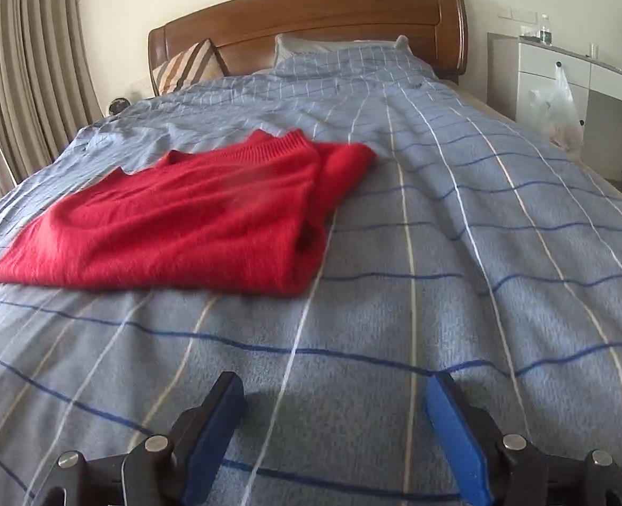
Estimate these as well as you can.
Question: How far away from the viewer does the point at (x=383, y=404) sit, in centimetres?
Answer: 10.0

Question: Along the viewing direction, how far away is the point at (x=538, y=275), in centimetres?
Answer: 13.6

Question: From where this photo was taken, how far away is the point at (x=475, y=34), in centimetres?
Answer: 133.3

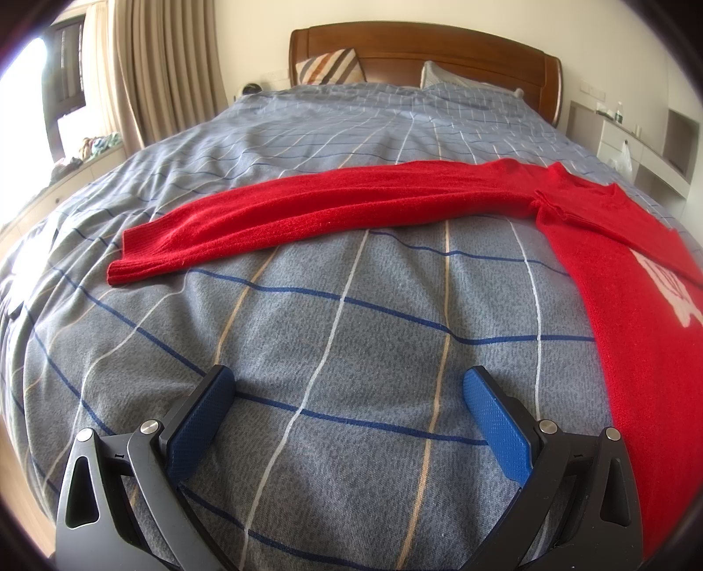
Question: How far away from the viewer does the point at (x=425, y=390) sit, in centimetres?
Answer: 8.4

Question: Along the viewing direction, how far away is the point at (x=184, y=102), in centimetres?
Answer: 132.0

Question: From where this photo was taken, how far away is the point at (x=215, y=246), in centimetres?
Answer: 14.1

